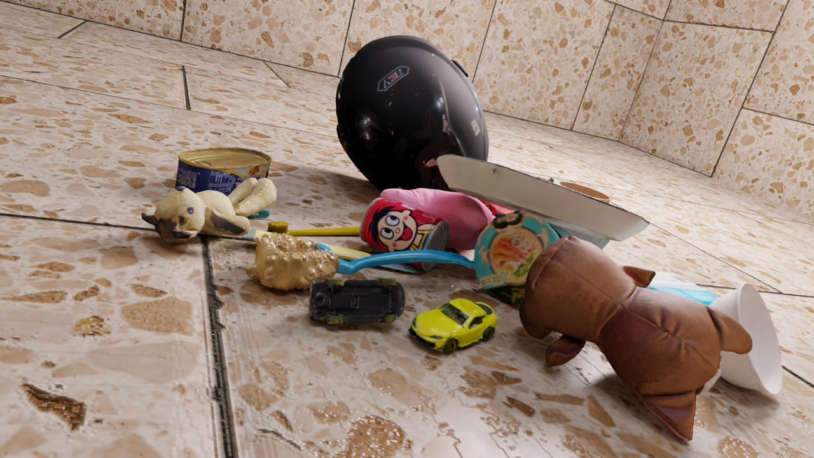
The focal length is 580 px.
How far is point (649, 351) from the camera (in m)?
0.492
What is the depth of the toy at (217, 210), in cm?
63.9
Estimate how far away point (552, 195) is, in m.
0.689
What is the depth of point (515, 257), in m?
0.659
